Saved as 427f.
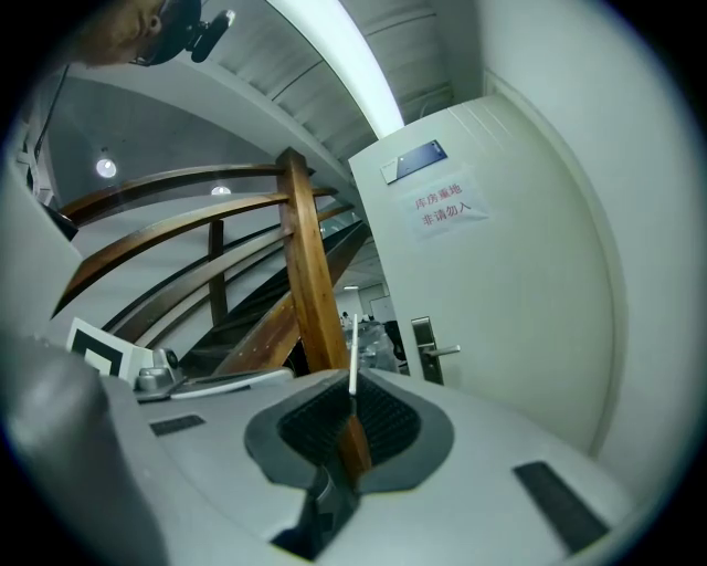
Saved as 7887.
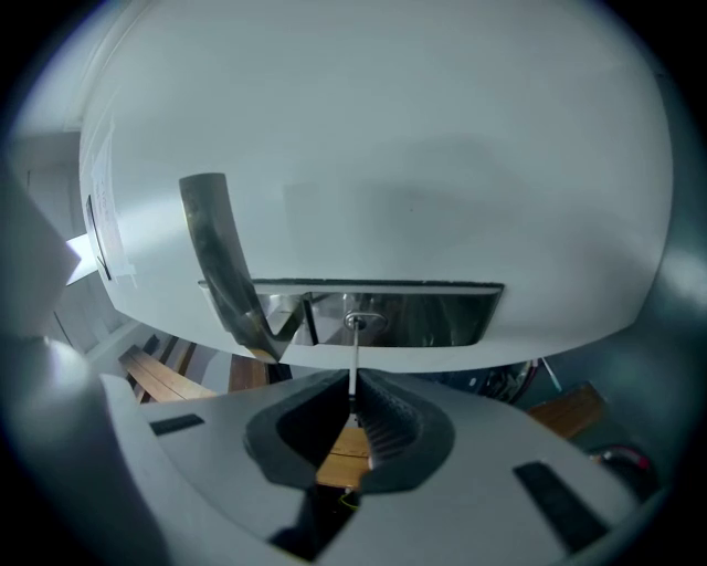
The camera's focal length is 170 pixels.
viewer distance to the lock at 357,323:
15.3 cm
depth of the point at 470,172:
9.1 cm
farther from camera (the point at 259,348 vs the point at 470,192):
The point at 259,348
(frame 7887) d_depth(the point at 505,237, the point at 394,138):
2.1 cm
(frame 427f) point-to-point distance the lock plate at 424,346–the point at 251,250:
71.4 cm
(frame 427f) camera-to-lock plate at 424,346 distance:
57.3 cm
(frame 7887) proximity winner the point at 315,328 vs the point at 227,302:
The point at 227,302
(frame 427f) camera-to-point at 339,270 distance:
121.3 cm
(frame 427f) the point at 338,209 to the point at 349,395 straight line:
144.6 cm
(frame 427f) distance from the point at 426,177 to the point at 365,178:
28.0 cm
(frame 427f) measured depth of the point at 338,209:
134.9 cm
